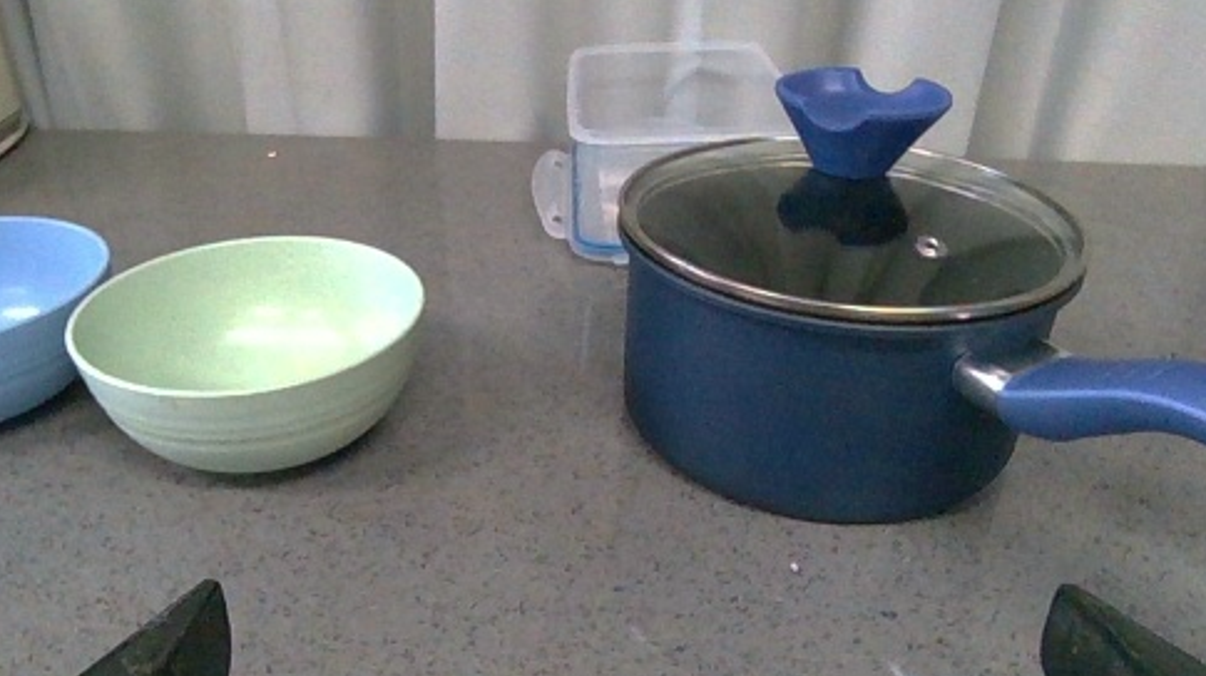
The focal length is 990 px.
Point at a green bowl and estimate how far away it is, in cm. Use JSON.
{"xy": [249, 346], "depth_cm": 43.6}
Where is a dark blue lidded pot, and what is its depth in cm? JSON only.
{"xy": [856, 329], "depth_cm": 30.6}
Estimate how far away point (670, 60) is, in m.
0.723
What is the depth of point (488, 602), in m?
0.323
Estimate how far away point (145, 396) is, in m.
0.332
